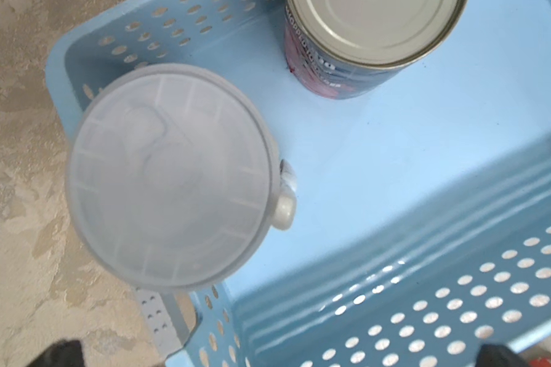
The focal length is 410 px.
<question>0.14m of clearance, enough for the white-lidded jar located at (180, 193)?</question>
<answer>yes</answer>
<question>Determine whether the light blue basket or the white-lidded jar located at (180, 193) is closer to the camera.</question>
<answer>The white-lidded jar is nearer.</answer>
